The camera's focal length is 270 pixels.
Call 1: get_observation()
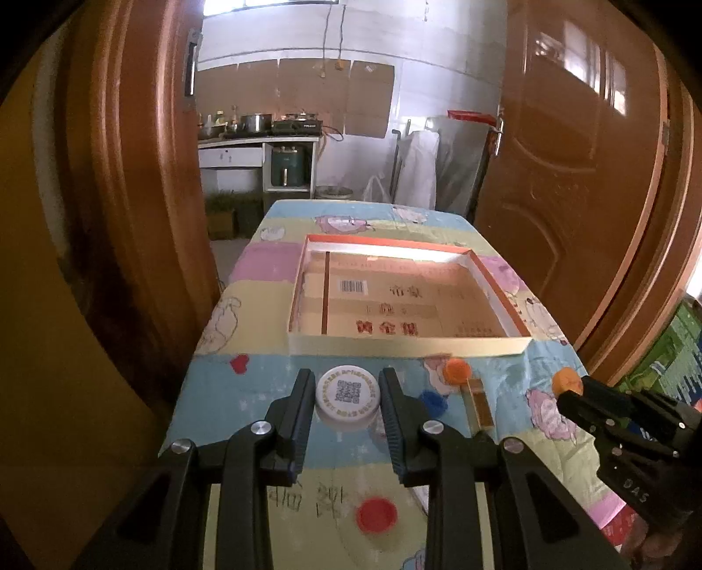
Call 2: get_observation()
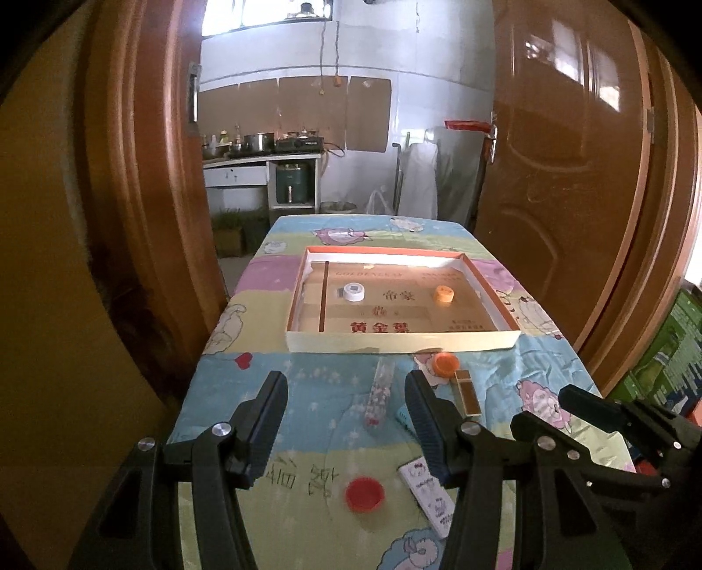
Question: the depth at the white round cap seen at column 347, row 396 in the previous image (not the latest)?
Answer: 4.5 inches.

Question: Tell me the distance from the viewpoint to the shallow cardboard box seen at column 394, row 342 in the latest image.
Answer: 11.8 inches.

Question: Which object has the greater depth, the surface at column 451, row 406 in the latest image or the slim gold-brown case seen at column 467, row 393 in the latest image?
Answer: The slim gold-brown case seen at column 467, row 393 in the latest image.

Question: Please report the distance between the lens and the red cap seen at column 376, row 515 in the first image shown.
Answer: 6.1 inches.

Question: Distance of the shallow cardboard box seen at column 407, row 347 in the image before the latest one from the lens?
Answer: 10.9 inches.

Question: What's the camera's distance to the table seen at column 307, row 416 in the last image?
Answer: 9.5 inches.

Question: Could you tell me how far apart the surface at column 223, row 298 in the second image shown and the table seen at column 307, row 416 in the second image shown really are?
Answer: 9.0 inches.

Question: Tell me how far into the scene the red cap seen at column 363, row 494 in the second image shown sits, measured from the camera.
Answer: 6.8 inches.

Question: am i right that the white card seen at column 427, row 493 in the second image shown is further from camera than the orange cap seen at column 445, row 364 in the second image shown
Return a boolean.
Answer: False

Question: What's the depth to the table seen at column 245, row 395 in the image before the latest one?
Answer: 9.2 inches.

